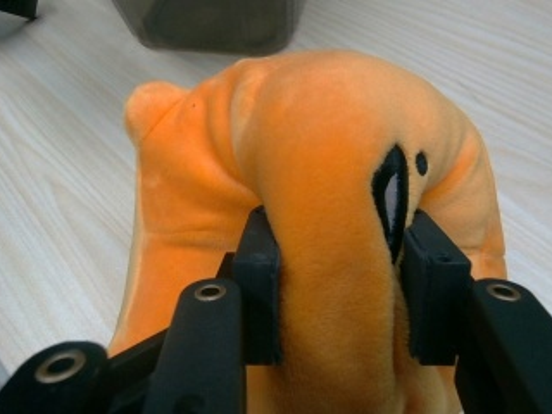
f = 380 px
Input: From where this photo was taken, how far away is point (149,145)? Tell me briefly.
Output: Somewhere near 13.1 cm.
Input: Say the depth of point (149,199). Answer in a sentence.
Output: Point (149,199) sits about 13.1 cm away.
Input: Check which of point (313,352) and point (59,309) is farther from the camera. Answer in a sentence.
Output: Point (59,309) is more distant.
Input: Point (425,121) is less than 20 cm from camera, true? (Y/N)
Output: Y
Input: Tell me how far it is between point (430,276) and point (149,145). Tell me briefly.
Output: Roughly 10.1 cm in a straight line.
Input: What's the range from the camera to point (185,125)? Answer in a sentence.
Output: It's about 12.3 cm away.
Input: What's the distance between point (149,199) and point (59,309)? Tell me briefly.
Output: approx 10.6 cm
